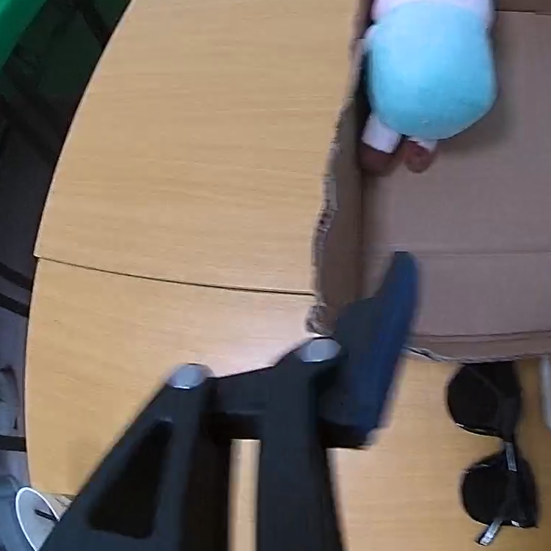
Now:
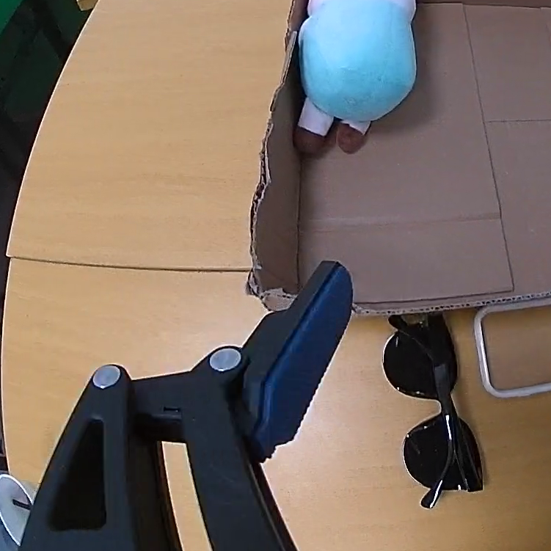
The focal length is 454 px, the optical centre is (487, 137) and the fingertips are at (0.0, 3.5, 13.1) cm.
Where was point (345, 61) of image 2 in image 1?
[418, 76]
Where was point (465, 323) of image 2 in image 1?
[531, 364]
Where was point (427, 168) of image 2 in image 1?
[498, 192]
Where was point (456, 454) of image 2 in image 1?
[515, 490]
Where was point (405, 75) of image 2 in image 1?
[482, 94]
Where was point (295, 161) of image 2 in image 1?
[357, 179]
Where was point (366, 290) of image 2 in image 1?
[430, 322]
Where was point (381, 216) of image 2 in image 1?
[450, 243]
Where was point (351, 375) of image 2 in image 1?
[411, 409]
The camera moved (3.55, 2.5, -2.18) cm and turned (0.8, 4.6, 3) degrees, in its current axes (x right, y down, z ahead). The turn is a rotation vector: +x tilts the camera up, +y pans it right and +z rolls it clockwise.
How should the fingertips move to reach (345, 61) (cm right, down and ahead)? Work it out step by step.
Same point in image 1: (418, 76)
Lens distortion: too large to triangulate
Estimated depth ≈ 33.2 cm
Right of the camera ≈ -10.8 cm
Down from the camera ≈ -5.8 cm
From the fingertips = (right, down, depth) − fingertips = (-10.8, -5.8, 33.2) − (0.0, 3.5, 13.1) = (-10.8, -9.3, 20.1) cm
Between the fingers? no
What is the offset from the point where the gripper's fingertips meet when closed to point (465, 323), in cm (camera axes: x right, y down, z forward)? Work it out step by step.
Same point in image 1: (531, 364)
Lens distortion: too large to triangulate
Estimated depth ≈ 32.8 cm
Right of the camera ≈ -1.7 cm
Down from the camera ≈ 14.3 cm
From the fingertips = (right, down, depth) − fingertips = (-1.7, 14.3, 32.8) − (0.0, 3.5, 13.1) = (-1.7, 10.8, 19.7) cm
Between the fingers? no
